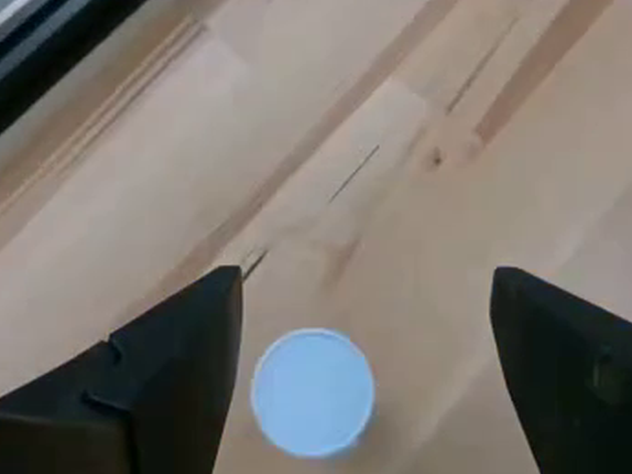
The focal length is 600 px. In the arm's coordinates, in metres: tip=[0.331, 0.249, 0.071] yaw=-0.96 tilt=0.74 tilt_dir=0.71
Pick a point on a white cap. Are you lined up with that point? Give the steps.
White cap: pixel (314, 392)
Going straight down, the gripper lands at: (380, 353)
Error right in the image: about -0.015 m
Error up in the image: about -0.015 m
Image right, in the arm's axes = (cos(yaw), sin(yaw)) = (cos(-0.96), sin(-0.96)) = (0.574, -0.819)
Image up, in the arm's axes = (-sin(yaw), cos(yaw)) = (0.819, 0.574)
Move = error right * image right + error up * image up = -0.015 * (0.574, -0.819) + (-0.015) * (0.819, 0.574) = (-0.021, 0.004) m
Goal = tip + move = (0.331, 0.249) + (-0.021, 0.004) = (0.310, 0.253) m
Distance to move = sqrt((-0.021)^2 + 0.004^2) = 0.021 m
Lined up (within 0.02 m)? 0.021 >= 0.02, so no
